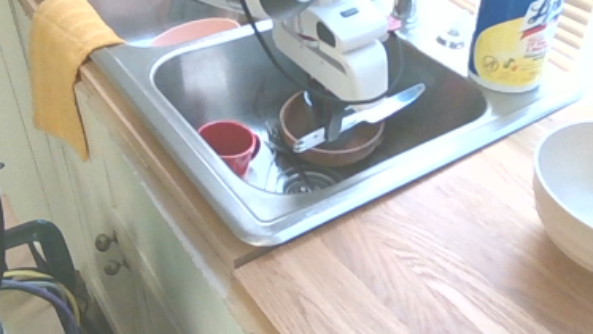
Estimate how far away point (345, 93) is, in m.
0.71
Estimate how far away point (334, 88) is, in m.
0.73
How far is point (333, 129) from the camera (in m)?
0.82
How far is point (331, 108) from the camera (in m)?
0.79
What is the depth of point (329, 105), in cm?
78.1
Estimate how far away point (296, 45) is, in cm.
78.2
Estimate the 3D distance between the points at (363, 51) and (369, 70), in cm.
2.2
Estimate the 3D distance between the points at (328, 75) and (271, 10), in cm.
16.6
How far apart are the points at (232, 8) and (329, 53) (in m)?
0.13
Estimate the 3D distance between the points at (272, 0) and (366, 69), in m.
0.15
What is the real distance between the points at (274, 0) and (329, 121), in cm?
25.5
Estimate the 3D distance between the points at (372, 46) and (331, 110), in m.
0.13
